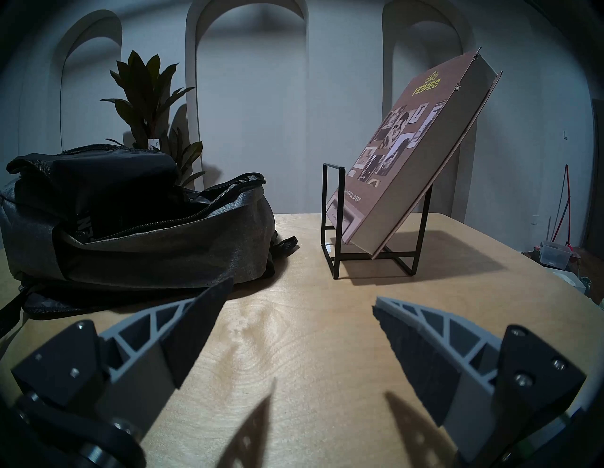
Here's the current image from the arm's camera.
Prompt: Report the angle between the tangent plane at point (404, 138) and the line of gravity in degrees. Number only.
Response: 33

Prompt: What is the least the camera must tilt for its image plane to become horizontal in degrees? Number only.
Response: 70

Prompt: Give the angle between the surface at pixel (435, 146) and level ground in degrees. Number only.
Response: 89

